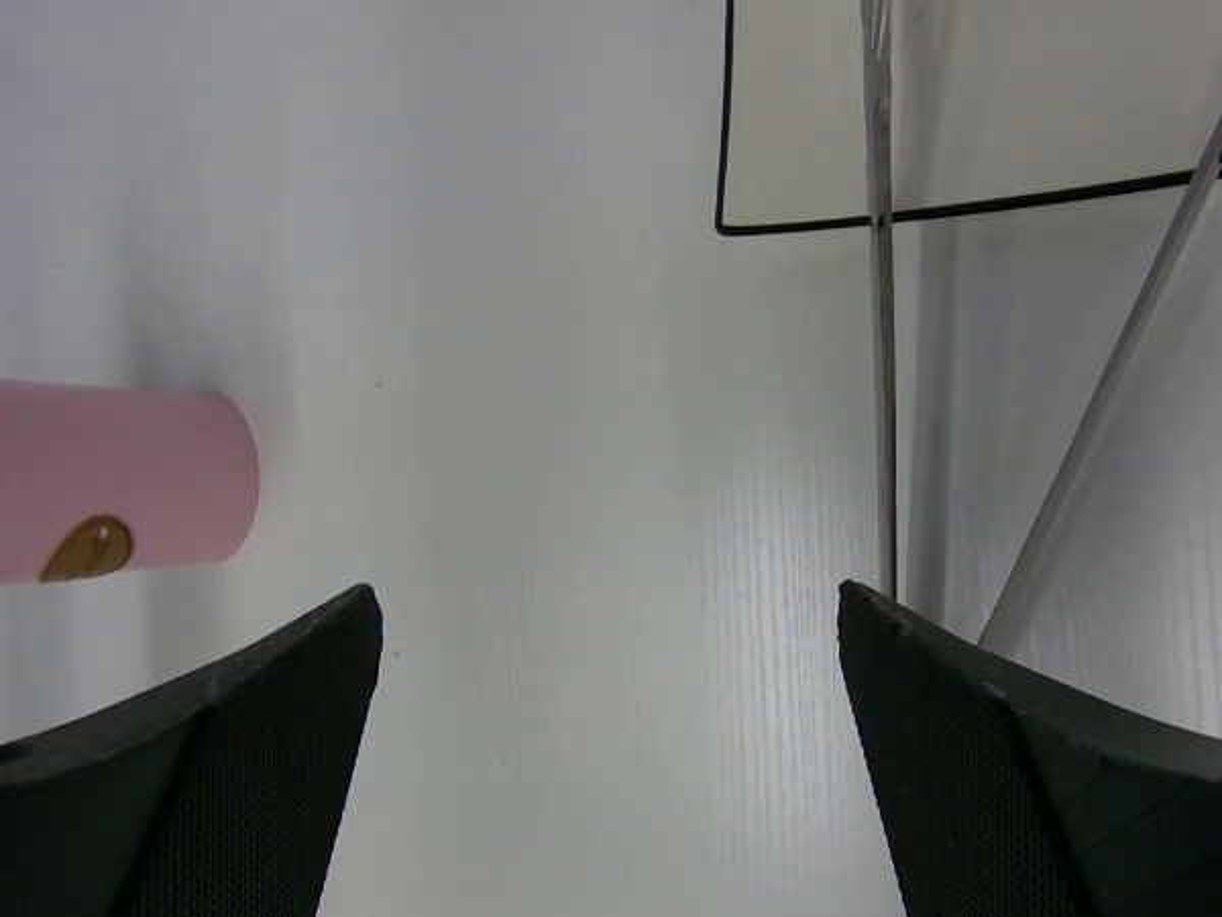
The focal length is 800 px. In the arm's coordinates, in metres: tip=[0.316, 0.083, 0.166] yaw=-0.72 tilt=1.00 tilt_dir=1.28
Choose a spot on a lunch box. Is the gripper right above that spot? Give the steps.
Lunch box: at (100, 510)
Going straight down, the gripper lands at: (847, 550)
Gap right in the image ≈ -0.325 m
Gap up in the image ≈ 0.014 m
Image right, in the arm's axes = (cos(yaw), sin(yaw)) = (cos(-0.72), sin(-0.72)) = (0.752, -0.659)
Image up, in the arm's axes = (-sin(yaw), cos(yaw)) = (0.659, 0.752)
Move = gap right · image right + gap up · image up = -0.325 · (0.752, -0.659) + 0.014 · (0.659, 0.752) = (-0.235, 0.225) m
New position = tip + move = (0.316, 0.083) + (-0.235, 0.225) = (0.081, 0.308) m
Length of the move = √((-0.235)² + 0.225²) = 0.325 m
Lined up (within 0.02 m)? 0.325 ≥ 0.02, so no
